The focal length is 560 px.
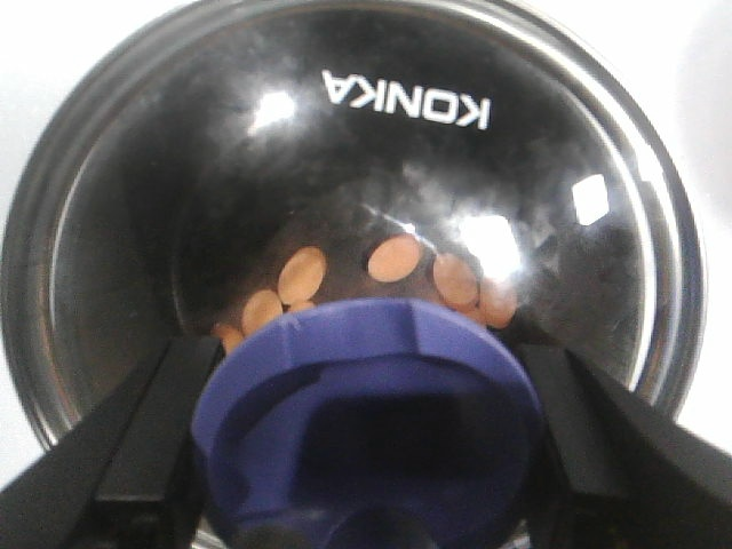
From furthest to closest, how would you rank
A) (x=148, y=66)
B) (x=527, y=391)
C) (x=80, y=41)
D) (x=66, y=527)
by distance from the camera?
(x=80, y=41), (x=148, y=66), (x=527, y=391), (x=66, y=527)

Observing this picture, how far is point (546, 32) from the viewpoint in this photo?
159 millimetres

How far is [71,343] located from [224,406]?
10.5 cm

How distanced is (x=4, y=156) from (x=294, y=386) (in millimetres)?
223

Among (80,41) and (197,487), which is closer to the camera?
(197,487)

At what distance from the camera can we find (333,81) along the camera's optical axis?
6.71 inches

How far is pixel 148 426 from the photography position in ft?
0.275

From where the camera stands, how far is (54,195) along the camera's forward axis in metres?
0.155

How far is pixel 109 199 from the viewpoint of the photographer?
0.163 metres

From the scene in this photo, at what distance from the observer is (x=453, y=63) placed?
167 mm

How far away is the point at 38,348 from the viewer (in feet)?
0.524

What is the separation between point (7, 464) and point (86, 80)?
0.194m

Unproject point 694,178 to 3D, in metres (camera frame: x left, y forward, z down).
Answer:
(-0.154, 0.265, -0.033)

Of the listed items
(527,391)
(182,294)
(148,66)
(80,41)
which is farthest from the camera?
(80,41)

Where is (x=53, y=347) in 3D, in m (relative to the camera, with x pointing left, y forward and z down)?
(0.089, 0.161, 0.028)

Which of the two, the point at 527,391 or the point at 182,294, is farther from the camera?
the point at 182,294

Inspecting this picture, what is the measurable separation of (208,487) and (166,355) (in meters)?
0.026

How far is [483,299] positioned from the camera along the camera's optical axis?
0.642ft

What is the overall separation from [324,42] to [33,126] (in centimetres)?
15.2

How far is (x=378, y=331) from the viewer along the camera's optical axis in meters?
0.080

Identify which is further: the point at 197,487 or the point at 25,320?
the point at 25,320

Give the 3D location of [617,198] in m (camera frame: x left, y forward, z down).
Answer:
(-0.075, 0.169, -0.015)

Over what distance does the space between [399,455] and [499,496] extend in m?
0.017
